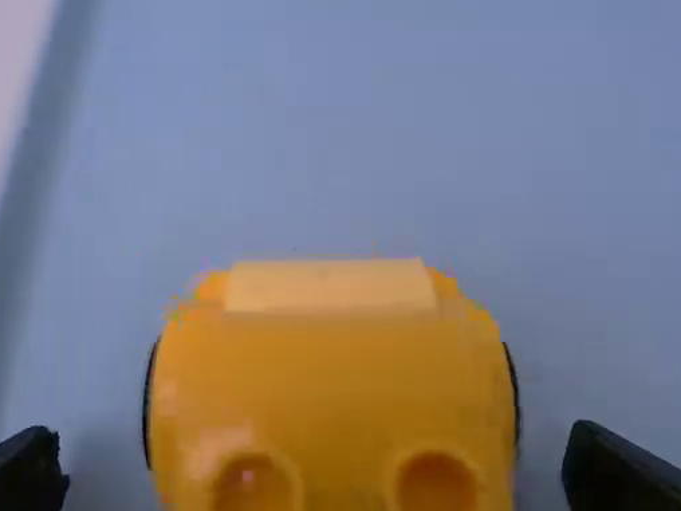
Which is at less depth: the surface at (130,141) or the surface at (229,18)?
(A) the surface at (130,141)
(B) the surface at (229,18)
A
